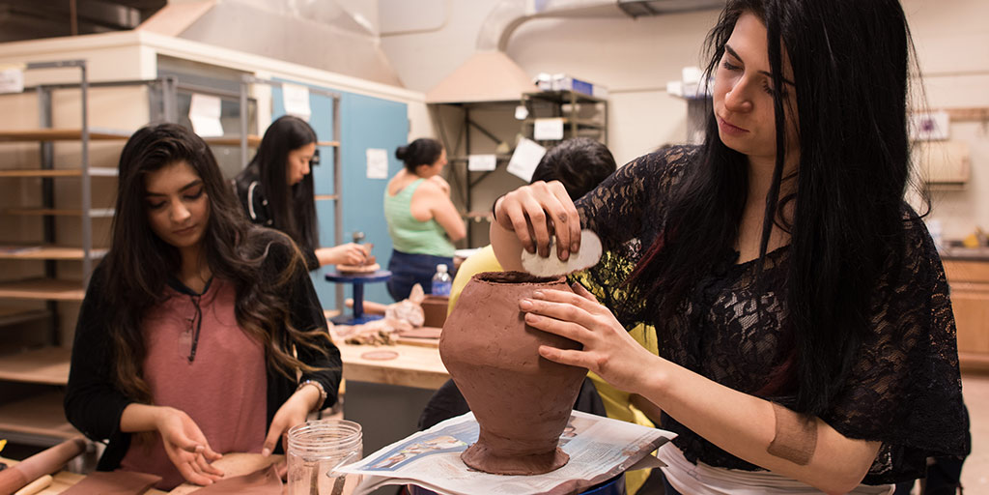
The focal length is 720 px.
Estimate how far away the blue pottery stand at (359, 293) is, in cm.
316.0
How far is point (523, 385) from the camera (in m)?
1.007
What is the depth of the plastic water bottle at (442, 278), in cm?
330.9
